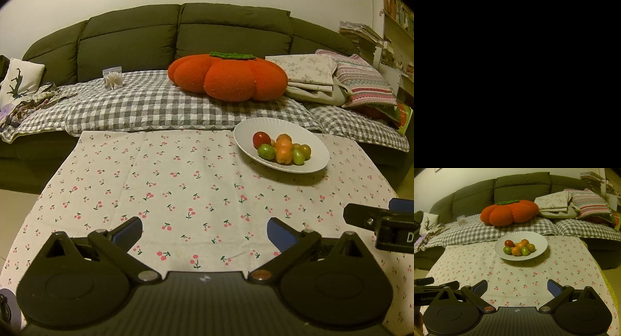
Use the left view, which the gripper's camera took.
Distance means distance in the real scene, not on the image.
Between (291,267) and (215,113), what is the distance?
43.8cm

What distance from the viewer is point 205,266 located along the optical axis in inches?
8.52

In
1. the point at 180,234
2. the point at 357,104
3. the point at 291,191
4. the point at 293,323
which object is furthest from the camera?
the point at 357,104

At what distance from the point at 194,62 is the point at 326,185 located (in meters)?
0.434

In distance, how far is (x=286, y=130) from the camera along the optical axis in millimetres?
437

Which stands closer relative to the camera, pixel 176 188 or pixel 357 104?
pixel 176 188

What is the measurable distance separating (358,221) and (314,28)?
3.770 ft

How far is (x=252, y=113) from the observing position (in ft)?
1.555

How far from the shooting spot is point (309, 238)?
8.2 cm

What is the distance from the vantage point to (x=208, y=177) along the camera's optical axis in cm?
33.4

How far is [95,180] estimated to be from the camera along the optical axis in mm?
322

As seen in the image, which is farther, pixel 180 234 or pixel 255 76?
pixel 255 76

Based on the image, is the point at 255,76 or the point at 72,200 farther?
the point at 255,76

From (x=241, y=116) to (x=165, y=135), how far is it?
0.195m

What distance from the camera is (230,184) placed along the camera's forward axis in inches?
12.90

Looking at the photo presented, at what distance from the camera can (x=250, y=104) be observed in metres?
0.491

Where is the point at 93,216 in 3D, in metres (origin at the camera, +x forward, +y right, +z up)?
(0.262, -0.175, -0.066)

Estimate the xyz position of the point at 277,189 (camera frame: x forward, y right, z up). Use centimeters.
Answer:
(32.1, 12.7, -2.7)

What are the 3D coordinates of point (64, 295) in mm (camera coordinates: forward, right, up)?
(40, -45, -39)

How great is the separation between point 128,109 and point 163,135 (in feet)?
0.403

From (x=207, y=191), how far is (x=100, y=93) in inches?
19.42

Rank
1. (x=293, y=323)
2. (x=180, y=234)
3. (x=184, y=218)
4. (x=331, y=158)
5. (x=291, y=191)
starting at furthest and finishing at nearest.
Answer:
(x=331, y=158)
(x=291, y=191)
(x=184, y=218)
(x=180, y=234)
(x=293, y=323)

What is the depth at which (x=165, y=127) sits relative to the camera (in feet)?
1.478
